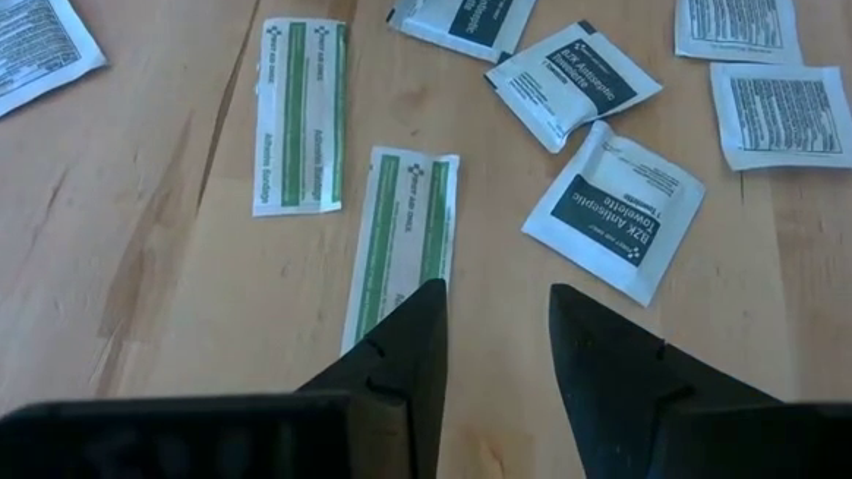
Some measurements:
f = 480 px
Going by the photo, to move the green strip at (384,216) to where the square white packet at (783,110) is, would you go right or left?
Answer: Right
what vertical direction in the picture gets the gripper closer to the square white packet, down or up?
Answer: Up
Up or down in the image: which way must the square white packet move to reach the green strip?
Answer: Down
